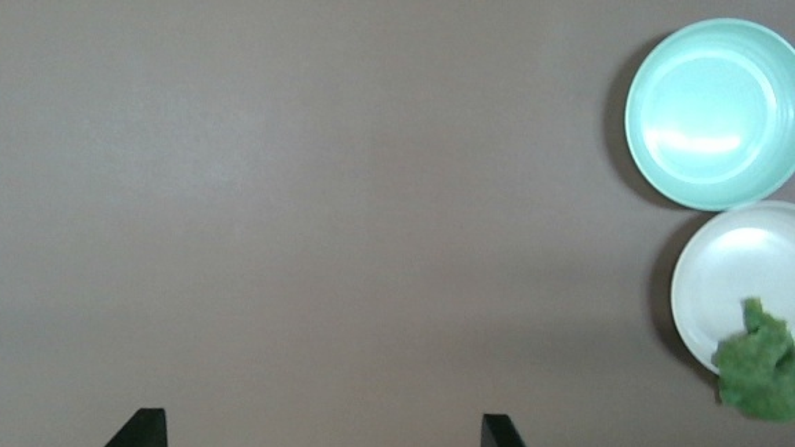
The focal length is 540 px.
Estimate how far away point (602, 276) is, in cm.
60.2
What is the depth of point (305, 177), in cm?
60.3
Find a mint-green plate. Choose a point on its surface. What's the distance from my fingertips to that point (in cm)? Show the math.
Where the fingertips would meet: pixel (324, 439), depth ≈ 16.4 cm
Mint-green plate: pixel (710, 104), depth ≈ 57.8 cm
Forward = object depth - fingertip depth = 57.8 - 16.4 = 41.4 cm
Right of the fingertips ≈ 39.4 cm
Down from the fingertips ≈ -20.8 cm
Distance = √(forward² + right² + down²) = √(41.4² + 39.4² + (-20.8)²) = 60.8 cm
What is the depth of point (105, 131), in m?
0.605
